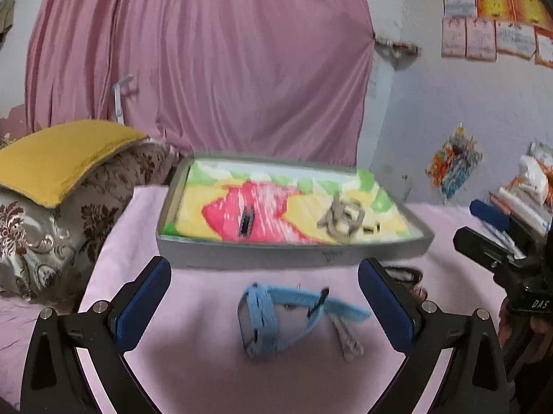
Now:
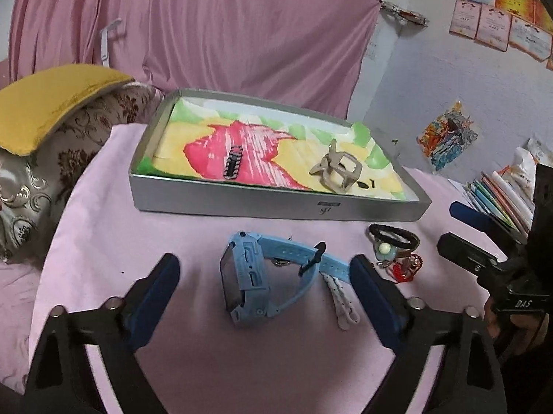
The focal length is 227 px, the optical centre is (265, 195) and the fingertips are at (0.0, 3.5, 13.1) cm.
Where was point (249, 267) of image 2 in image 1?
[261, 311]
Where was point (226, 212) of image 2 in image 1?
[241, 266]
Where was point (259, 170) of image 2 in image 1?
[270, 227]
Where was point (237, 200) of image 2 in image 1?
[251, 255]
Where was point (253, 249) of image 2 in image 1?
[264, 297]
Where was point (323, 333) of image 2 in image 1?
[329, 365]
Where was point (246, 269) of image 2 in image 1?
[258, 313]
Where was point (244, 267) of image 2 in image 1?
[256, 311]
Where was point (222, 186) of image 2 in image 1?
[238, 244]
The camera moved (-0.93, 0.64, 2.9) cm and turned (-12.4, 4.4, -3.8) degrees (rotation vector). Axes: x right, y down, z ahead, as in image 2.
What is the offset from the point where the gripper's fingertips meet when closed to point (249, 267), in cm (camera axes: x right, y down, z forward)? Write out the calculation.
Match in image 1: (261, 311)
Lens distortion: too large to triangulate
Depth by eye ≈ 11.5 cm
Right of the camera ≈ -0.8 cm
Down from the camera ≈ 3.8 cm
Offset = (right, down, depth) − fingertips = (-0.8, 3.8, 11.5) − (0.0, 3.5, 13.1) = (-0.8, 0.3, -1.6) cm
Between the fingers? yes
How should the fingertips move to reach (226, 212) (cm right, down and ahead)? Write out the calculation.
Match in image 1: (241, 266)
Lens distortion: small
With the camera's turn undone = (241, 266) rotated by (12.4, -4.4, 3.8) degrees = (222, 213)
Shift in x = 222 − 226 = -4 px, too small to triangulate
Depth by eye ≈ 17.9 cm
Right of the camera = (x − centre x) × depth ÷ focal length = (226 − 265) × 17.9 ÷ 227 = -3.1 cm
Down from the camera = (y − centre y) × depth ÷ focal length = (212 − 195) × 17.9 ÷ 227 = 1.3 cm
Offset = (right, down, depth) − fingertips = (-3.1, 1.3, 17.9) − (0.0, 3.5, 13.1) = (-3.1, -2.2, 4.8) cm
Between the fingers? no
